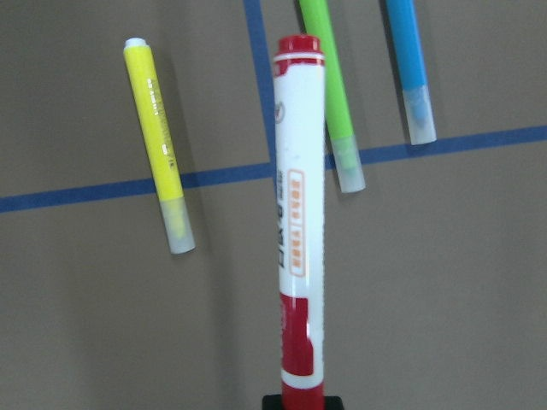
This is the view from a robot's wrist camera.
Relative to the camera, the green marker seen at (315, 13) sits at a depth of 23.0 centimeters.
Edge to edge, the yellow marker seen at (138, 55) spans 1.5 centimeters.
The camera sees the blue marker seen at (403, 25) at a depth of 23.4 centimeters.
